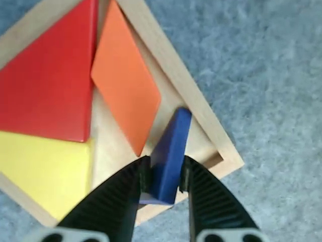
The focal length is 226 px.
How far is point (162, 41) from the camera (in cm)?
10.3
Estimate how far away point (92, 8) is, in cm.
9.5
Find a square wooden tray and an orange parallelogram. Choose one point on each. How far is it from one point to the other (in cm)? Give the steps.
Square wooden tray: at (189, 99), depth ≈ 11.4 cm
Orange parallelogram: at (123, 85), depth ≈ 10.7 cm
Offset across the image ≈ 3.2 cm
Depth offset = 11.4 − 10.7 = 0.7 cm
Total distance = √(offset across the image² + depth offset²) = √(3.2² + 0.7²) = 3.3 cm
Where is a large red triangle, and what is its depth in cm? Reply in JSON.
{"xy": [50, 85], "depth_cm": 10.5}
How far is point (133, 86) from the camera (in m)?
0.107
